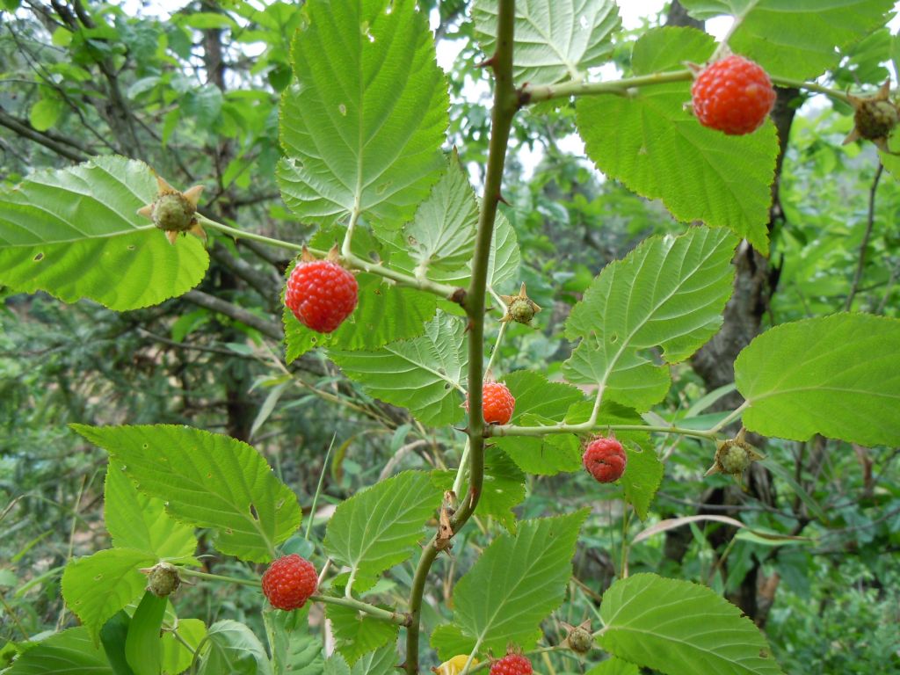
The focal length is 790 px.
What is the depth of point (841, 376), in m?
0.16
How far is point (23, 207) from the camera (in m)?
0.15
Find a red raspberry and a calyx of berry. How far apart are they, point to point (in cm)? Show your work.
Red raspberry: at (733, 96), depth ≈ 12.4 cm
Calyx of berry: at (175, 211), depth ≈ 15.2 cm
Difference in the image plane ≈ 9.8 cm
Depth difference = 15.2 − 12.4 = 2.8 cm
Straight-line distance = √(difference in the image plane² + depth difference²) = √(9.8² + 2.8²) = 10.2 cm
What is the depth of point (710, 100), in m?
0.12
